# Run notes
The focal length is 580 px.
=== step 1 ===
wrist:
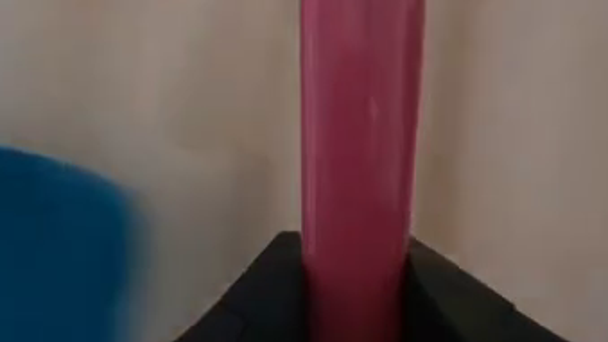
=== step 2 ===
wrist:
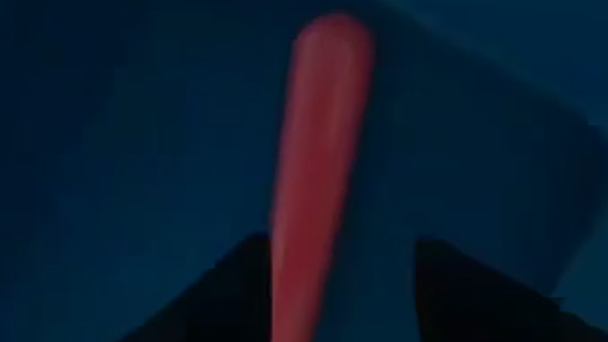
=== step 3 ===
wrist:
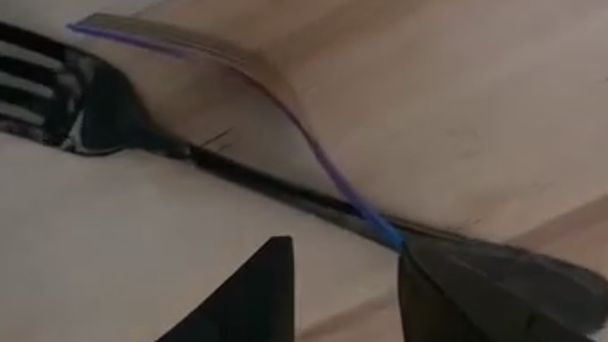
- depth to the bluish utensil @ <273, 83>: 14.3 cm
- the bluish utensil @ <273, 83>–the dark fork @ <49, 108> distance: 5.3 cm
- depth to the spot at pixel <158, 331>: 15.7 cm
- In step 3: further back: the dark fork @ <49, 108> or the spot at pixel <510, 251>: the spot at pixel <510, 251>
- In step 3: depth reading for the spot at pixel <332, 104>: 14.6 cm
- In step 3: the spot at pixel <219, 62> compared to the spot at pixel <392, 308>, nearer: the spot at pixel <219, 62>
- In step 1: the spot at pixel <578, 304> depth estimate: 19.6 cm
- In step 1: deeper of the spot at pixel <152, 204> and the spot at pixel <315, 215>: the spot at pixel <152, 204>
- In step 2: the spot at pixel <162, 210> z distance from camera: 15.3 cm
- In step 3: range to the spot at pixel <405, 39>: 14.4 cm
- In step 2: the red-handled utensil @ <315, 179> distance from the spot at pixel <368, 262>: 2.8 cm
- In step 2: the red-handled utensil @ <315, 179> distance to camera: 14.3 cm
